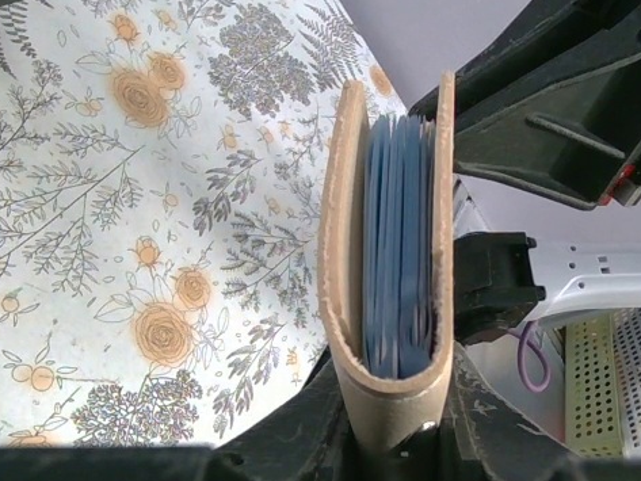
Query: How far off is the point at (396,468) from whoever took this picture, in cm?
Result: 8.9 centimetres.
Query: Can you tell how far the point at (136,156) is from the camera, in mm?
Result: 423 millimetres.
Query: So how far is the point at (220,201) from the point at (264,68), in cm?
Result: 16.7 centimetres.
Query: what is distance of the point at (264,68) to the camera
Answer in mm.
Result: 566 millimetres.
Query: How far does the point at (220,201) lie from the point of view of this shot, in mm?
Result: 464 millimetres.
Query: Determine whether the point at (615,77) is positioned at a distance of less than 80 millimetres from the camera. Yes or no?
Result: No.
